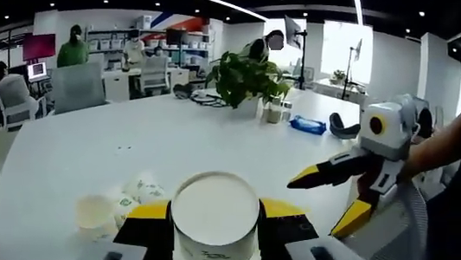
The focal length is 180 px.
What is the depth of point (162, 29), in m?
5.329
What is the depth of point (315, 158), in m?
0.530
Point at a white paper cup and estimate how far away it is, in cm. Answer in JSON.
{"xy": [144, 189], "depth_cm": 29.5}
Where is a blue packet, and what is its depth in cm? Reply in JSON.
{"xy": [309, 126], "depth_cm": 73.7}
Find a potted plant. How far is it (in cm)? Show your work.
Location: (244, 80)
Edge pixels: (219, 60), (270, 98)
Span in the image = sqrt((270 - 219)^2 + (98 - 60)^2) = 64 px
True span ≈ 29.4 cm
Depth = focal length * true span / span in the image = 180 * 29.4 / 64 = 82.7 cm
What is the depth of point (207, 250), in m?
0.081
